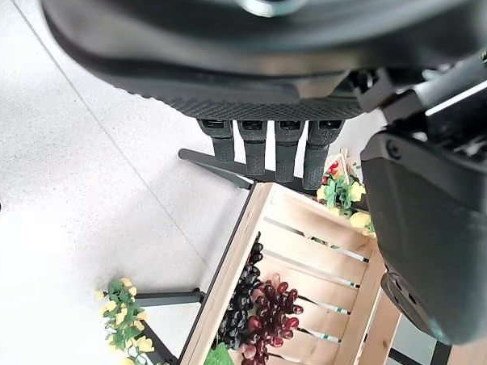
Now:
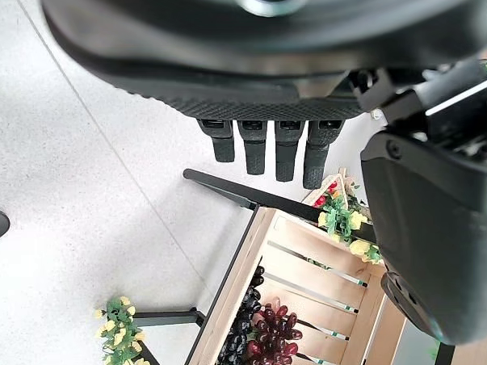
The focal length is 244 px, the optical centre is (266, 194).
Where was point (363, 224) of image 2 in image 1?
[363, 195]
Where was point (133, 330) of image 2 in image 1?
[135, 310]
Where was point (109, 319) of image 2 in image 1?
[110, 300]
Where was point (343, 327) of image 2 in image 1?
[345, 302]
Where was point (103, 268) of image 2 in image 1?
[102, 250]
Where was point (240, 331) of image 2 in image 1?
[240, 307]
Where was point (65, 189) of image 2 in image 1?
[55, 170]
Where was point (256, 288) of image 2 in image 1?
[255, 265]
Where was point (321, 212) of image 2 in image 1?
[320, 185]
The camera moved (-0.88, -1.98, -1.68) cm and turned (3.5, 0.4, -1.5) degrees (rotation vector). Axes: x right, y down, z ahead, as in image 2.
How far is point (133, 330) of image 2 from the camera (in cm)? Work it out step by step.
Same point in image 1: (135, 310)
Lens distortion: small
With the camera's turn undone = (135, 310) rotated by (-3.5, -0.4, 1.5) degrees = (125, 326)
Shift in x = 125 - 133 = -8 px, too small to triangulate
Estimated depth ≈ 56.7 cm
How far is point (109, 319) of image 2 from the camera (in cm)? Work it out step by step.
Same point in image 1: (110, 300)
Lens distortion: small
With the camera's turn undone = (110, 300) rotated by (-3.5, -0.4, 1.5) degrees = (100, 314)
Shift in x = 100 - 109 = -9 px, too small to triangulate
Estimated depth ≈ 57.4 cm
